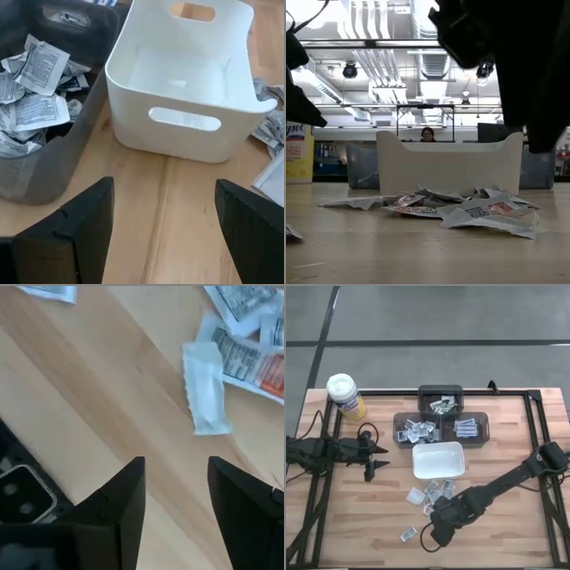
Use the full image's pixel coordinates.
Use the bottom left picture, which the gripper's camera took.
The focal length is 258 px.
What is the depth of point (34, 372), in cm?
18.9
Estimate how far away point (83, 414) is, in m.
0.19
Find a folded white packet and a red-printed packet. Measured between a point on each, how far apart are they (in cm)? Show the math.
Folded white packet: pixel (207, 398), depth ≈ 15.2 cm
Red-printed packet: pixel (266, 366), depth ≈ 13.4 cm
Gap across the image ≈ 3.1 cm
Depth gap = 15.2 - 13.4 = 1.8 cm
Total distance = √(gap across the image² + depth gap²) = √(3.1² + 1.8²) = 3.6 cm
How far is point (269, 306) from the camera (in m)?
0.12
